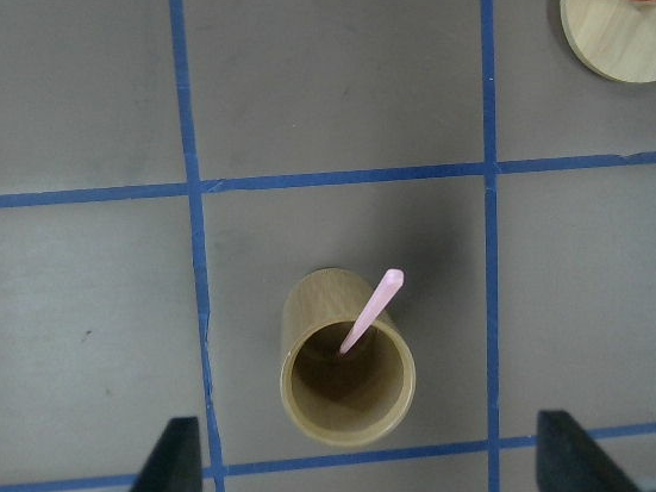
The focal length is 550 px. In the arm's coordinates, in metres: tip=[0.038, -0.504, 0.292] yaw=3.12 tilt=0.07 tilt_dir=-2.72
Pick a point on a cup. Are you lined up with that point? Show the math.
Cup: at (347, 400)
Where the gripper would land: (317, 274)
Error right in the picture ≈ 0.015 m
Error up in the picture ≈ -0.081 m
Picture right, in the arm's axes = (cos(yaw), sin(yaw)) = (cos(3.12), sin(3.12)) = (-1.000, 0.022)
Picture up, in the arm's axes = (-sin(yaw), cos(yaw)) = (-0.022, -1.000)
Move = error right × picture right + error up × picture up = 0.015 × (-1.000, 0.022) + (-0.081) × (-0.022, -1.000) = (-0.013, 0.081) m
Target = tip + move = (0.038, -0.504) + (-0.013, 0.081) = (0.025, -0.423) m
Distance to move = √((-0.013)² + 0.081²) = 0.082 m
Lined up (within 0.02 m)? 0.082 ≥ 0.02, so no
